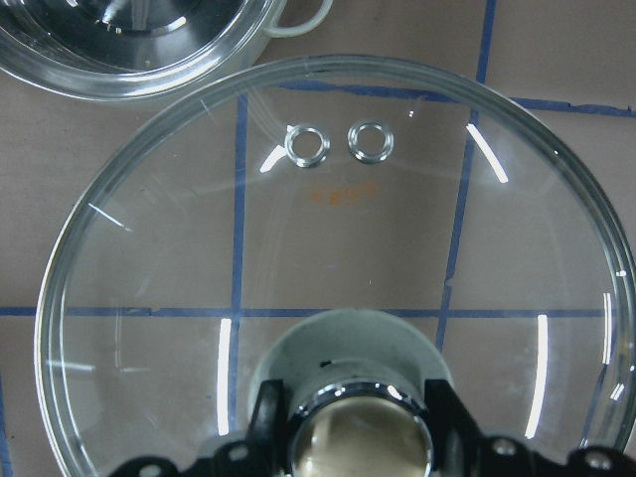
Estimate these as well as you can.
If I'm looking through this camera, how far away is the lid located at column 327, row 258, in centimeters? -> 49.3 cm
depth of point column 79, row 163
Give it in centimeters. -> 43.7 cm
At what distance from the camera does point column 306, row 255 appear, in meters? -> 0.488 m
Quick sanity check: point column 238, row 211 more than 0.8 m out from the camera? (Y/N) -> N
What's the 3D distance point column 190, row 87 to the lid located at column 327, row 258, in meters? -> 0.238 m
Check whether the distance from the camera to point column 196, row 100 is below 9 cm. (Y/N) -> N
